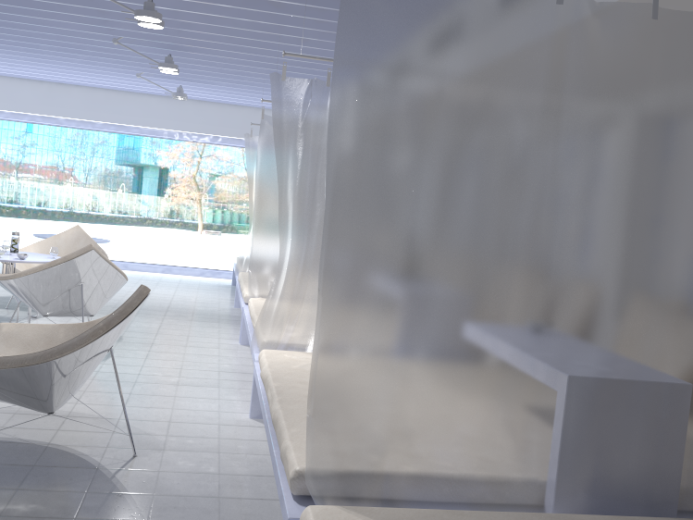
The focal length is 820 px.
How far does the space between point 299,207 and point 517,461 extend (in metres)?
2.33

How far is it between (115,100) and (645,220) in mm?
9884

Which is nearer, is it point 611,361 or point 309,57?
point 611,361

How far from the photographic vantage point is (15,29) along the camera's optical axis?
7.31 m

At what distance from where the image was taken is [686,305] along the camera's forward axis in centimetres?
247

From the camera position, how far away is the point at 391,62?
224cm

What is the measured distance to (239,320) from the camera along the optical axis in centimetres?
792

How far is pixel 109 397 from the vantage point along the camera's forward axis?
4.60m

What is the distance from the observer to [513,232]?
2350 millimetres

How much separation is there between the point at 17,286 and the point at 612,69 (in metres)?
4.55

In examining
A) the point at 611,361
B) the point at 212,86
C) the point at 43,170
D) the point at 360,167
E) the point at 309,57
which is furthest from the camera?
the point at 43,170

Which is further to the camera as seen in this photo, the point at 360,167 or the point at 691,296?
the point at 691,296

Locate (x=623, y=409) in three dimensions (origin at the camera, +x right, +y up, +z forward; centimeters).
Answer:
(83, -45, 245)

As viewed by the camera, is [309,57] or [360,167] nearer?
[360,167]

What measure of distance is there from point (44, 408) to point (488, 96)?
2224mm

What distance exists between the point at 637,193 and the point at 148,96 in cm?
978

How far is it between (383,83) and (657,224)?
926mm

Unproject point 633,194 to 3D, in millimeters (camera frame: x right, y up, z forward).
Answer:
(836, 190, 2373)

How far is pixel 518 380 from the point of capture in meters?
2.40

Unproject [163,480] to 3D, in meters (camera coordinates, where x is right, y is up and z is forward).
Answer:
(-0.75, -0.90, 3.37)

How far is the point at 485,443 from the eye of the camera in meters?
2.41

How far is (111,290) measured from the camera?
598 cm

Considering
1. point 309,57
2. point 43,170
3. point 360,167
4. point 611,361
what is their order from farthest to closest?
point 43,170
point 309,57
point 611,361
point 360,167
